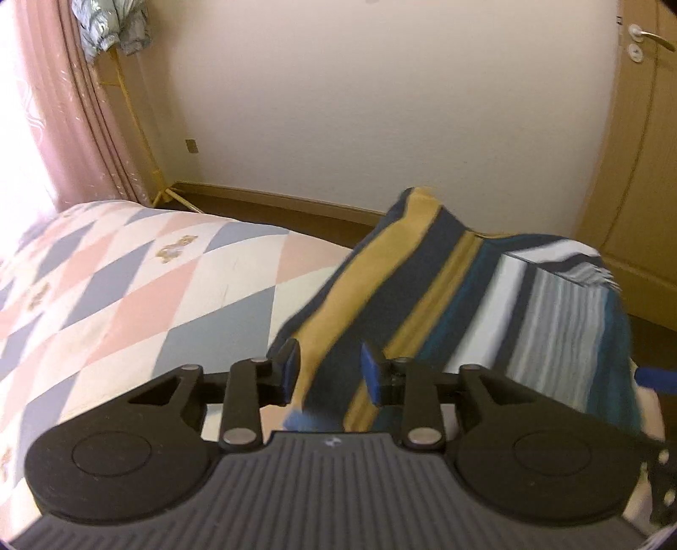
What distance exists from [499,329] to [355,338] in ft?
0.31

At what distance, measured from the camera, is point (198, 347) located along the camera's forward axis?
319mm

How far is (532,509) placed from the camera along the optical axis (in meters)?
0.04

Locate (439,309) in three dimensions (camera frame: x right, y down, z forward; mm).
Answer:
(69, 23, 202)

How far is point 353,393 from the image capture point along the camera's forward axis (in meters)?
0.17

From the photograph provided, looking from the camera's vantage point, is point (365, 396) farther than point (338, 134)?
No

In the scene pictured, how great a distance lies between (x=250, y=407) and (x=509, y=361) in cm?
15.7

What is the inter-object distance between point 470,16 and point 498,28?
93 millimetres

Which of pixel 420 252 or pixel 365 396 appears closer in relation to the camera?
pixel 365 396

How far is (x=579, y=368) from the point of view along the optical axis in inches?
6.11

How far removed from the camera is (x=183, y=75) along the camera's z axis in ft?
3.97

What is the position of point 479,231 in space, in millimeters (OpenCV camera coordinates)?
(578, -171, 1179)

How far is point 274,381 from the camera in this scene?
0.322 ft

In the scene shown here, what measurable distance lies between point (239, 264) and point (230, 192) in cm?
138.0

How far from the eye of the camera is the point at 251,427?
0.06 metres

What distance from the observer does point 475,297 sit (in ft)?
0.68

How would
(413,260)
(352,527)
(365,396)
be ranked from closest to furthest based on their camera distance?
(352,527)
(365,396)
(413,260)

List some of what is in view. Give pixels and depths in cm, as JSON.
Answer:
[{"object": "bed", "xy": [127, 287], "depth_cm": 41.0}]
